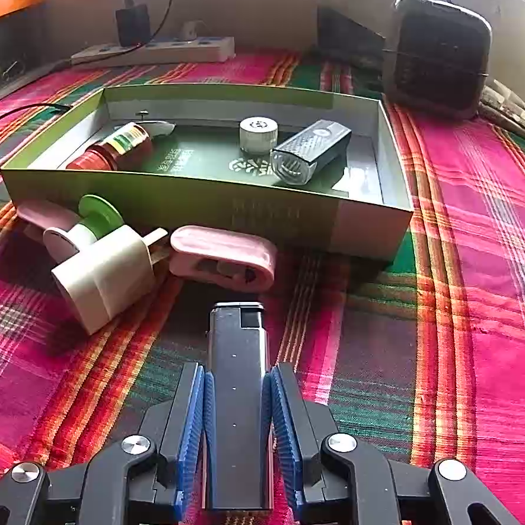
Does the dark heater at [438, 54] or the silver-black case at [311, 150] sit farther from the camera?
the dark heater
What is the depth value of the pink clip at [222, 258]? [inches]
roughly 6.1 inches
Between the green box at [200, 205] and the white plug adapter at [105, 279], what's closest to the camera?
the white plug adapter
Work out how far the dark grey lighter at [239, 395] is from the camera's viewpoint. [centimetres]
roughly 11.4 centimetres
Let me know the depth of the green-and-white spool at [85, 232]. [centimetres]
roughly 16.5 centimetres
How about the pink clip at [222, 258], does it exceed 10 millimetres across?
yes
